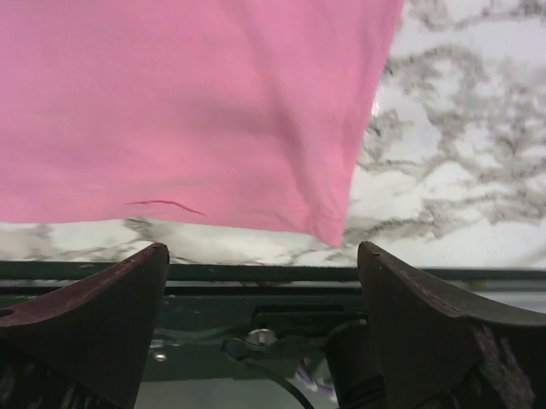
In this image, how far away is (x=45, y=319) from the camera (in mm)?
70

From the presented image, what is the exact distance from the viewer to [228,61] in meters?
0.181

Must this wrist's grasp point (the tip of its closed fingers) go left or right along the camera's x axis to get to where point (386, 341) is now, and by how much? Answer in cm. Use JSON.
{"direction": "right", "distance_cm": 4.4}

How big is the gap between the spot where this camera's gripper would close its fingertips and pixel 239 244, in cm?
10.7

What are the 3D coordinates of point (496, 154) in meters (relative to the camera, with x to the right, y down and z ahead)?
(0.159, -0.037, 0.237)

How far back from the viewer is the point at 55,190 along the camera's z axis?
0.694ft

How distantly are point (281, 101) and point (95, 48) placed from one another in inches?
3.98

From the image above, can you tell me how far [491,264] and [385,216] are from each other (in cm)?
13.2

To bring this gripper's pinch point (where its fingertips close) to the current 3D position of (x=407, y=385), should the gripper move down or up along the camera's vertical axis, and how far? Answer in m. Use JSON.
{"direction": "down", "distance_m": 0.032}

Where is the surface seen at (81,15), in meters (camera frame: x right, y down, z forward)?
(-0.095, -0.093, 0.161)

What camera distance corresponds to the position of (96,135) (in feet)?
0.641

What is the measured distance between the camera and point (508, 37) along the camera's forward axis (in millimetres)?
192

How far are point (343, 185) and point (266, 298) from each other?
124 millimetres

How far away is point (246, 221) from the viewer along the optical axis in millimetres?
243

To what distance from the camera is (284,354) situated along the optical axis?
0.327 metres

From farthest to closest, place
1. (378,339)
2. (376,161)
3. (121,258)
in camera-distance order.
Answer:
(121,258)
(376,161)
(378,339)

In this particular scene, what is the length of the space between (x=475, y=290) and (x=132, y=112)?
0.336 meters

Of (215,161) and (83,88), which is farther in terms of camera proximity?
(215,161)

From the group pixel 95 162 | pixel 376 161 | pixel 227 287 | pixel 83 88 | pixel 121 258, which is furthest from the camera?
pixel 227 287

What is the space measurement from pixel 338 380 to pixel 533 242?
211 millimetres

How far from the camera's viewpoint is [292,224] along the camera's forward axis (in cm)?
24.9

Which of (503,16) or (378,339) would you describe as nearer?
(378,339)

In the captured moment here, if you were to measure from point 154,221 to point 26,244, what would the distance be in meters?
0.092

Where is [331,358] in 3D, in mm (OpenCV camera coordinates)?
(52, 140, 308)

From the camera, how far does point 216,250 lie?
0.836 ft

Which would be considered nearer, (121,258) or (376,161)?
(376,161)

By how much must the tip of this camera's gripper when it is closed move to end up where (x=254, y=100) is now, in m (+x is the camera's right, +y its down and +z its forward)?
(-0.006, -0.081, 0.046)
